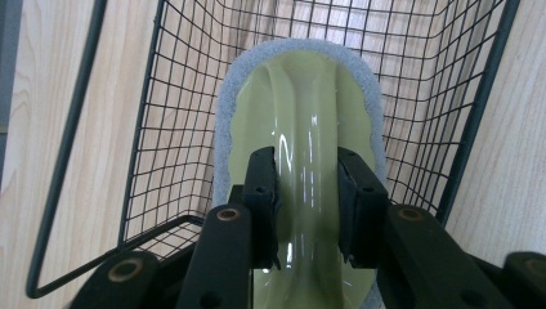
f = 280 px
Kindly provide the distance between the surface at (153, 175) and the surface at (171, 156). A rough figure will do. Answer: 24 mm
Is the camera closer to the surface at (153, 175) than to the surface at (402, 65)? (Y/N) Answer: N
Say how far the surface at (402, 65) is from the surface at (321, 36). A rough figure will do. Answer: 56 mm
What distance is there between the surface at (142, 170) and the surface at (397, 27)? A rough figure will do. Answer: 222 mm
